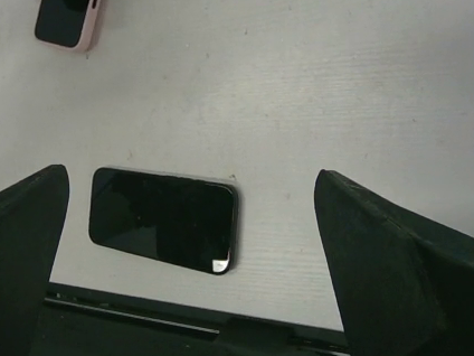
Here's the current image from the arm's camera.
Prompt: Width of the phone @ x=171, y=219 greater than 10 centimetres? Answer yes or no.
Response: No

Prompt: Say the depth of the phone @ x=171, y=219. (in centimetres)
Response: I'd estimate 36.5 centimetres.

